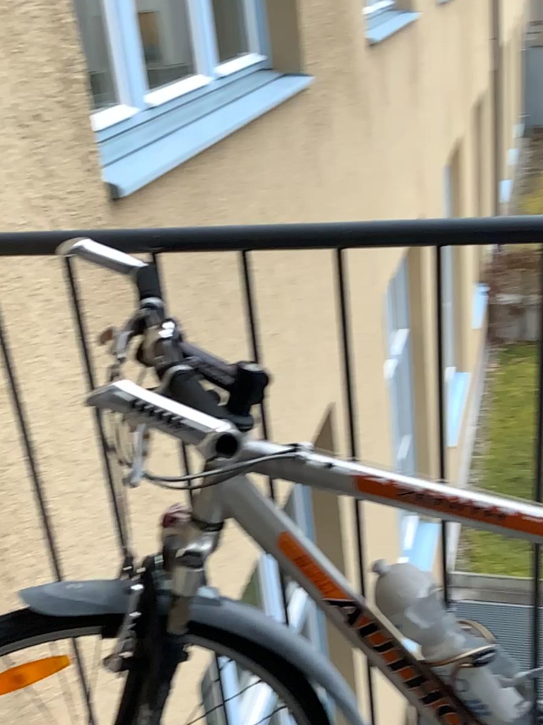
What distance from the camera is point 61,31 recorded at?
1814mm

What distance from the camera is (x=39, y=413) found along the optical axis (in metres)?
1.72

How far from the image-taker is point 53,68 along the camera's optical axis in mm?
1788

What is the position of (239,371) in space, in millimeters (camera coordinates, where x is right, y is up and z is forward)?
(-37, -11, 1089)

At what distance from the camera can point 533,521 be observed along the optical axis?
110 centimetres

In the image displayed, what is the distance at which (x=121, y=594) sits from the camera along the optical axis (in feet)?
3.71

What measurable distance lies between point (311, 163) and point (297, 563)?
2.78 m

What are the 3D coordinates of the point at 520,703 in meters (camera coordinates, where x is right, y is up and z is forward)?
(0.29, -0.40, 1.12)

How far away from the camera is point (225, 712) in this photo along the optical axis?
4.27ft

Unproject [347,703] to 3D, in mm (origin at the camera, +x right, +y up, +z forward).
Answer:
(100, -443, 1223)

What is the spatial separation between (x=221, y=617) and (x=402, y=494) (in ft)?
0.88

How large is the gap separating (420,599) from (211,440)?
41 centimetres

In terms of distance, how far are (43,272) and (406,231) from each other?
843 millimetres

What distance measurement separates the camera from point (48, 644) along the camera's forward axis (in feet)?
5.17

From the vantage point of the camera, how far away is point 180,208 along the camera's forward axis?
2.59 metres

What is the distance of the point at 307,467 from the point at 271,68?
2810 millimetres

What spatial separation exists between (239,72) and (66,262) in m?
2.25

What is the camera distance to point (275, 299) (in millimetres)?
3514
